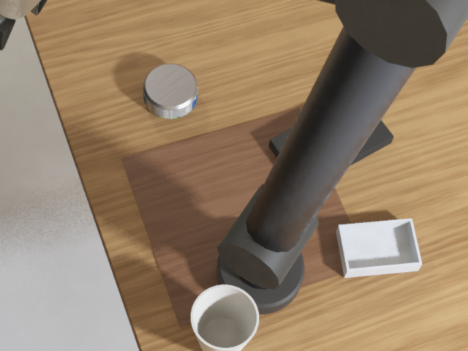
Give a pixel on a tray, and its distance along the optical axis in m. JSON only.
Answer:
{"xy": [378, 248], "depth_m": 1.462}

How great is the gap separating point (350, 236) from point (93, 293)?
3.071 feet

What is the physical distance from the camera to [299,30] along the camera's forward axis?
163.6 centimetres

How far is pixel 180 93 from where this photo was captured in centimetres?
152.6

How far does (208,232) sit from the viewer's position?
1.459 metres

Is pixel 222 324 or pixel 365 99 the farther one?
pixel 222 324

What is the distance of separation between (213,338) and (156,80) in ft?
1.354

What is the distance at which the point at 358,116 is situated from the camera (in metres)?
0.907

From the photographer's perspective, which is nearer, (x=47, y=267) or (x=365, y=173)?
(x=365, y=173)

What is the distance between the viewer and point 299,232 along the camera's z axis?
3.942ft

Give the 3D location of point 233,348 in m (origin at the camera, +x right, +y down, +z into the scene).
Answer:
(0.000, 0.225, 1.291)

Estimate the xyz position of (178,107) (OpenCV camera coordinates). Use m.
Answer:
(-0.084, -0.104, 1.516)

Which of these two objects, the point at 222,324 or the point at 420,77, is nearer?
the point at 222,324

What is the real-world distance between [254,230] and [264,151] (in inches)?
12.03

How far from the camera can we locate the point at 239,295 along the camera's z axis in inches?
52.60

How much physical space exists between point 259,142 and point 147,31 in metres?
0.271

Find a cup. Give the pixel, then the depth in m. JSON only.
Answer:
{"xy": [224, 318], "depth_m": 1.400}

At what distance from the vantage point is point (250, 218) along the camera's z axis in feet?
4.091

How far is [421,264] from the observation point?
4.693ft
